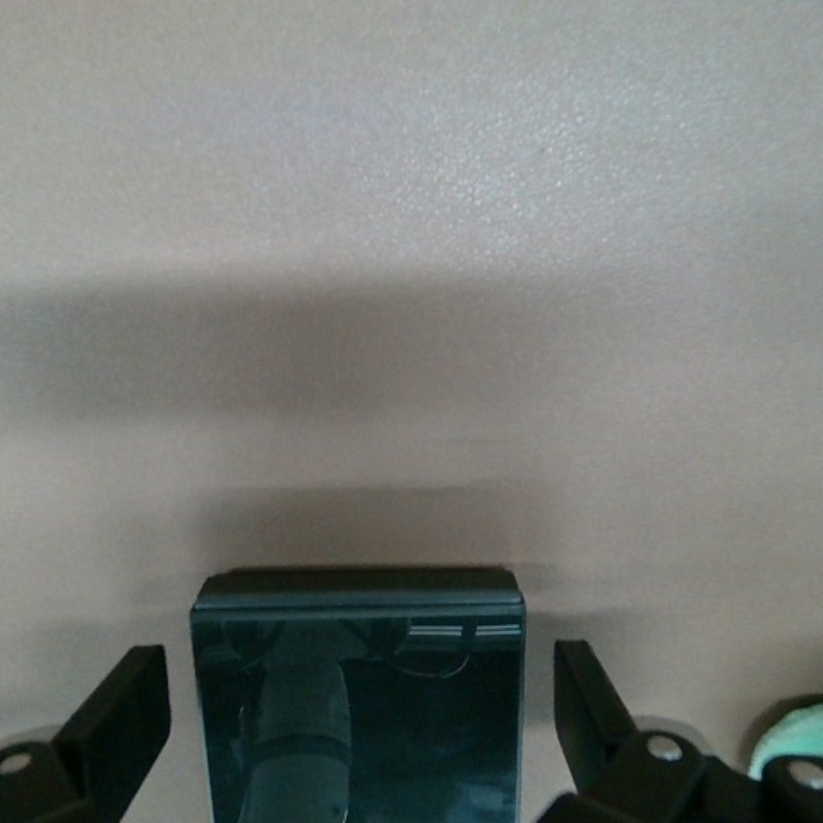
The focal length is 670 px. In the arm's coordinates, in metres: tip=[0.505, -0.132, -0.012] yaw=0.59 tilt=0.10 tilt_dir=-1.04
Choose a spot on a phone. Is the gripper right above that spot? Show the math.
Phone: at (355, 693)
Spot straight below the gripper: (361, 655)
Gap right in the picture ≈ 0.000 m
Gap up in the picture ≈ 0.005 m, after correcting for the viewing angle (in raw pixels, the point is below the landing spot)
Picture right, in the arm's axes = (cos(yaw), sin(yaw)) = (cos(0.59), sin(0.59)) = (0.831, 0.556)
Picture up, in the arm's axes = (-sin(yaw), cos(yaw)) = (-0.556, 0.831)
Move = gap right · picture right + gap up · picture up = 0.000 · (0.831, 0.556) + 0.005 · (-0.556, 0.831) = (-0.003, 0.004) m
Goal = tip + move = (0.505, -0.132) + (-0.003, 0.004) = (0.502, -0.128) m
Length of the move = √((-0.003)² + 0.004²) = 0.005 m
Lined up (within 0.02 m)? 0.005 < 0.02, so yes
